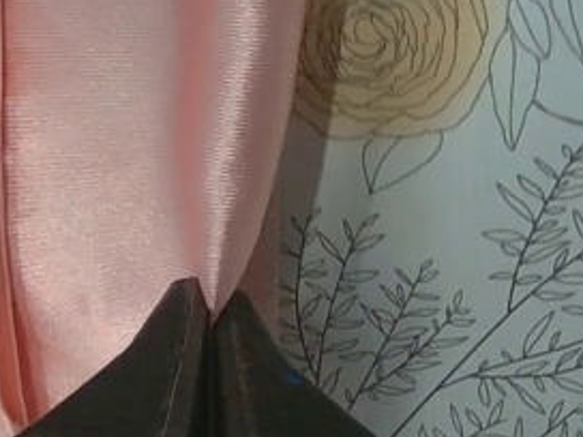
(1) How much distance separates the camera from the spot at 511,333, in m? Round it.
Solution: 0.16 meters
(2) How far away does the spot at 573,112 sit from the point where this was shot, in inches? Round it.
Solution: 6 inches
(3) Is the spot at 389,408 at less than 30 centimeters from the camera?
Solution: yes
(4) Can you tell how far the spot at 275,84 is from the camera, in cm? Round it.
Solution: 15 centimeters
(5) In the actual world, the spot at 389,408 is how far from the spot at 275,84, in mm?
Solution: 66 millimeters
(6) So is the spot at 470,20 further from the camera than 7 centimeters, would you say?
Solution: yes
